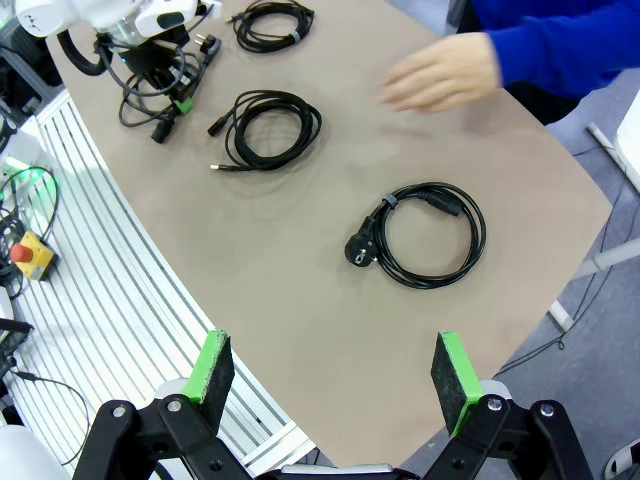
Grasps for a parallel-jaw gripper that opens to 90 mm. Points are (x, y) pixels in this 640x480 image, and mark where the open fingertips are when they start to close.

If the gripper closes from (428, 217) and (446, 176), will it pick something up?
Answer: Yes

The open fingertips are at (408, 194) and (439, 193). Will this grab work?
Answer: No

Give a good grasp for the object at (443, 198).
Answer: [[376, 196], [399, 215]]

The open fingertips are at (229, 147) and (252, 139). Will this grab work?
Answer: Yes

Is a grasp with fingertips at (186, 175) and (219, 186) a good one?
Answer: No

